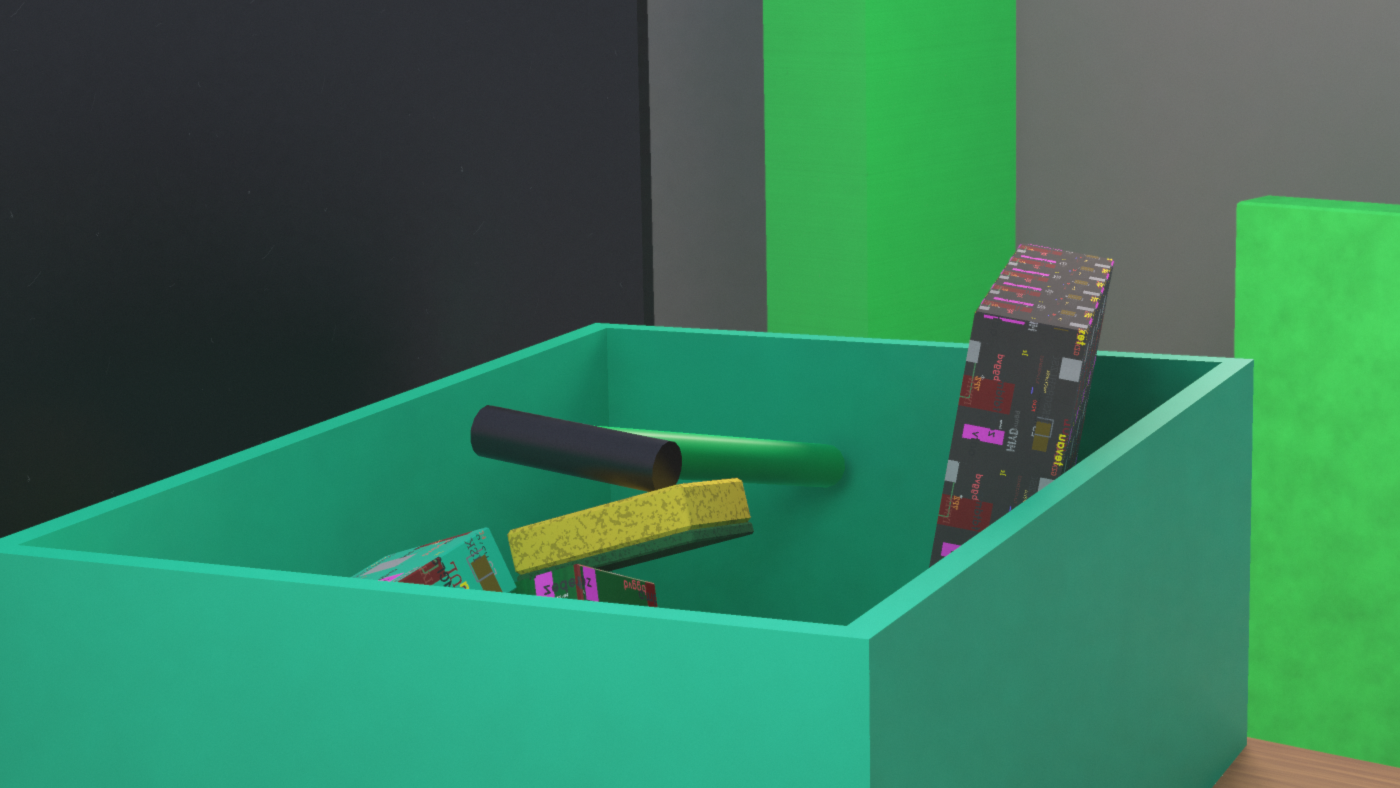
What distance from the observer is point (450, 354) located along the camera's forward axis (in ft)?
5.943

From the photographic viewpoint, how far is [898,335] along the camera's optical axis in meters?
4.362

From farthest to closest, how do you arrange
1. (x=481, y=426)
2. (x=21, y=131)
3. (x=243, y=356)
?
(x=243, y=356), (x=21, y=131), (x=481, y=426)

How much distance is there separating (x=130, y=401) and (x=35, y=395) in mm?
60

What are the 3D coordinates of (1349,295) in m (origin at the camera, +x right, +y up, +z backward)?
(0.922, 0.140, -4.122)

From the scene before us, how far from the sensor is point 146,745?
3.908ft

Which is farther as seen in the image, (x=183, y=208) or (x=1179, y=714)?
(x=183, y=208)

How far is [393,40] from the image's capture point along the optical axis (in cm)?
175.4

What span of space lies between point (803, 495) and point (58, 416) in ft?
1.412

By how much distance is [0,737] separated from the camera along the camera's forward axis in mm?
1221

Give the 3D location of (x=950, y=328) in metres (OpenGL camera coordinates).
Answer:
(0.385, 0.101, -4.466)

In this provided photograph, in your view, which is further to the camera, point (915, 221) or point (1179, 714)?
point (915, 221)

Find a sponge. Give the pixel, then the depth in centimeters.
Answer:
(634, 529), 137.7 centimeters

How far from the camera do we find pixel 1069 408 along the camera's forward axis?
1.329 m

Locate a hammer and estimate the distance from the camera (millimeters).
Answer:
(648, 454), 1409 millimeters

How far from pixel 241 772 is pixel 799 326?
3.236m

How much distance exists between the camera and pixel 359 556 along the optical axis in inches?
58.21

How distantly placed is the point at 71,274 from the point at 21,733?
1.577 feet

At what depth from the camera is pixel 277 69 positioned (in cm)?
170.7
